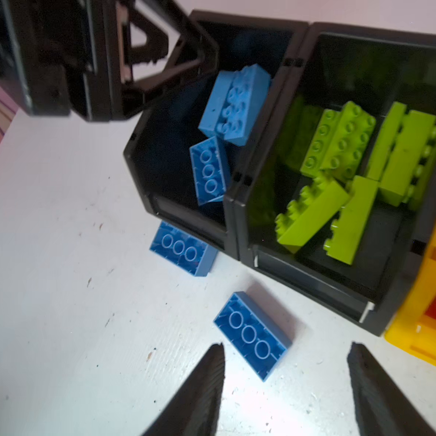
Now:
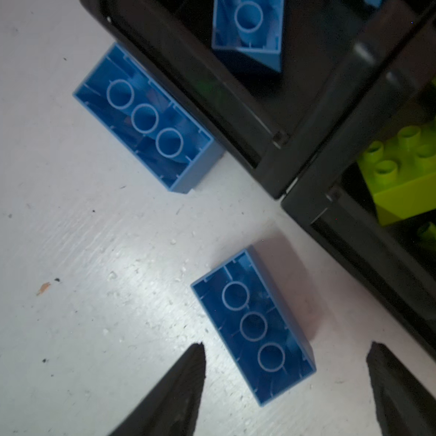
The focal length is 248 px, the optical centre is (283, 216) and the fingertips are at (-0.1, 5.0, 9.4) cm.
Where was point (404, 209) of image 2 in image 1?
[297, 241]
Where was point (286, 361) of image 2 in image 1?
[271, 350]
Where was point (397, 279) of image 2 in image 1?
[310, 281]
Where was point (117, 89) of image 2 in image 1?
[165, 239]
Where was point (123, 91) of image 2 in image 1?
[168, 239]
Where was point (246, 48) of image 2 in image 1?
[212, 199]
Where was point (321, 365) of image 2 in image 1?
[304, 354]
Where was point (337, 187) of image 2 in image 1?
[252, 244]
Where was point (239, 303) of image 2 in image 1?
[239, 323]
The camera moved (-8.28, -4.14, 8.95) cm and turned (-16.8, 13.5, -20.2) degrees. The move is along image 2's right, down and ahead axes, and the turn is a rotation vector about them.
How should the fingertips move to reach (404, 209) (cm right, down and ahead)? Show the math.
Same point in image 1: (297, 241)
Lens distortion: small
With the camera's turn undone = (297, 241) rotated by (16.8, -13.5, 20.2) degrees = (242, 161)
Shift in x = 242 - 404 = -162 px
Pixels from centre = 242 - 283 = -41 px
Depth = (focal length * move right - pixels from centre * move ahead) / shift = (248 * (-8.28) - (-41) * 8.95) / (-162) = (-2053.44 - (-366.95)) / (-162) = -1686.49 / (-162) = 10.4 cm
Right of the camera = (x - centre x) * depth / focal length = (404 - 283) * 10.4 / 248 = 5.1 cm
Down from the camera = (y - centre y) * depth / focal length = (209 - 216) * 10.4 / 248 = -0.3 cm
Offset = (right, down, depth) - fingertips = (5.1, -0.3, 10.4) - (-0.1, 5.0, 9.4) = (5.2, -5.3, 1.0) cm
Is that point where the fingertips would close? no
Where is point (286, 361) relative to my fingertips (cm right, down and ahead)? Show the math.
Same point in image 1: (271, 350)
Lens distortion: small
With the camera's turn undone = (271, 350) rotated by (16.8, -13.5, 20.2) degrees = (184, 251)
Shift in y = 251 - 361 = -110 px
Pixels from centre = 251 - 216 = 35 px
Depth = (focal length * move down - pixels from centre * move ahead) / shift = (248 * (-4.14) - 35 * 8.95) / (-110) = (-1026.72 - 313.25) / (-110) = -1339.97 / (-110) = 12.2 cm
Right of the camera ≈ 0.1 cm
Down from the camera ≈ 6.7 cm
Offset = (right, down, depth) - fingertips = (0.1, 6.7, 12.2) - (-0.1, 5.0, 9.4) = (0.2, 1.7, 2.8) cm
Is that point where the fingertips would close? no
